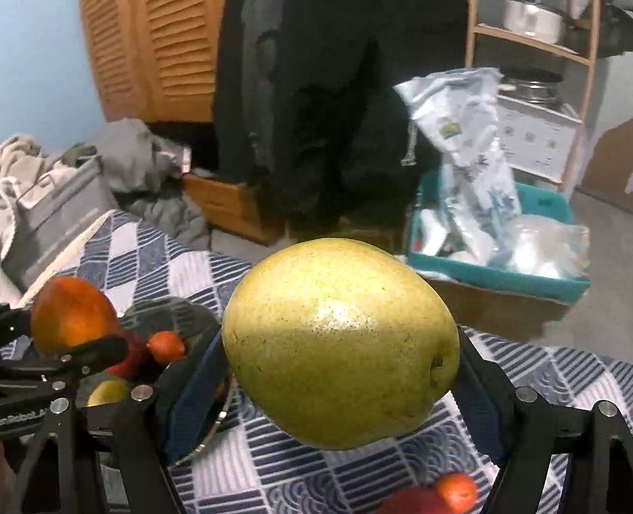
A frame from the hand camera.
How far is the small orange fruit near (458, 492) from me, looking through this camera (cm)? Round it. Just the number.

21

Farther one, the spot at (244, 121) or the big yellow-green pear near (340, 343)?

spot at (244, 121)

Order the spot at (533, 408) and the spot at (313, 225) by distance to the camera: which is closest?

spot at (533, 408)

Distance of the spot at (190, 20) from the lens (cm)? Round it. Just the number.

57

